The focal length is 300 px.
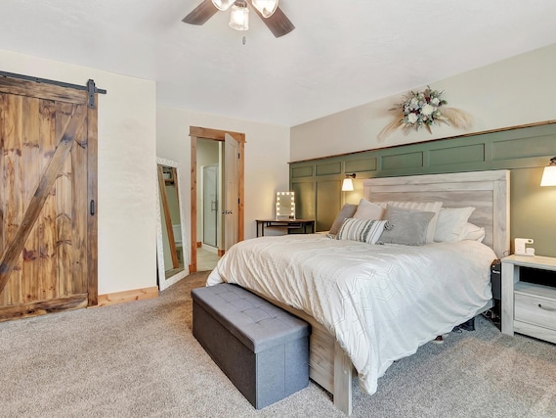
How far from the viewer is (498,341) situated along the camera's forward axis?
2414 mm

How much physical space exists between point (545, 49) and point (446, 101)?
0.89m

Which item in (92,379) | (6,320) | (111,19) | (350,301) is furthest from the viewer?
(6,320)

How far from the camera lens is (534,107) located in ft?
9.10

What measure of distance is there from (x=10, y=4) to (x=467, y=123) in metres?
4.12

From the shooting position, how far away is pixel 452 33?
8.00 ft

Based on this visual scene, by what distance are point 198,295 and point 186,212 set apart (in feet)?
8.22

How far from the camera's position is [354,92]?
385 cm

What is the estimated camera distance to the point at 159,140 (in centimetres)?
448

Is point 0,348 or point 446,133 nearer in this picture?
point 0,348

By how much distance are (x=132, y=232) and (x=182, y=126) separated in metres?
1.96

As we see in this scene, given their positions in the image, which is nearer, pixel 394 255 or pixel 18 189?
pixel 394 255

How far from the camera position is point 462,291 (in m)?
2.32

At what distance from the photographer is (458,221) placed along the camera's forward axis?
9.61 feet

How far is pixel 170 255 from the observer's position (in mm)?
4258

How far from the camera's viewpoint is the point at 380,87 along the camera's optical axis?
3661mm

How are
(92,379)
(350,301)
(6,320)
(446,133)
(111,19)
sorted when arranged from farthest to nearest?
(446,133)
(6,320)
(111,19)
(92,379)
(350,301)

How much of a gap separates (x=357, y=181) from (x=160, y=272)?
9.73 ft

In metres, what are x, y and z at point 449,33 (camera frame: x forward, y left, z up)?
(2.44, -1.41, 1.43)

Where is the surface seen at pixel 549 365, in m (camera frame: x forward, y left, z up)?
(2.05, -1.88, -1.08)

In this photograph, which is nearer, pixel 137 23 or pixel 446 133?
pixel 137 23

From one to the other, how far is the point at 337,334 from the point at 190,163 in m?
3.84

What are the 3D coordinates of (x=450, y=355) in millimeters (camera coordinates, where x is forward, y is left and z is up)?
(2187, -1270, -1075)
